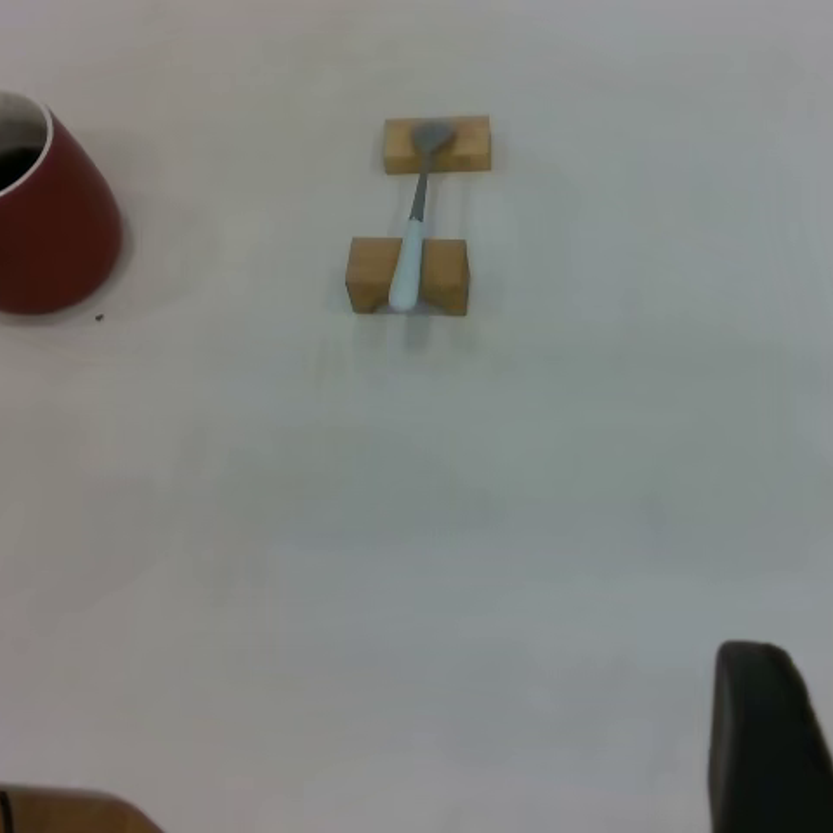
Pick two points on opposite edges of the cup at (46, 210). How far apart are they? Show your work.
True size ≈ 10.8 cm
Edges: (46, 108), (46, 313)
Size in the image = 313 - 108 = 205 px
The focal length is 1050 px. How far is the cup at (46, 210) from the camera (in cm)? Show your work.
Depth = focal length * true size / size in the image = 1050 * 10.8 / 205 = 55.3 cm
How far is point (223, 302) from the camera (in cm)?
58.2
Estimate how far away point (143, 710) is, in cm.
47.2
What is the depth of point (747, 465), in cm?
52.3
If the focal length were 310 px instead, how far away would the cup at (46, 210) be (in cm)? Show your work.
Depth = focal length * true size / size in the image = 310 * 10.8 / 205 = 16.3 cm
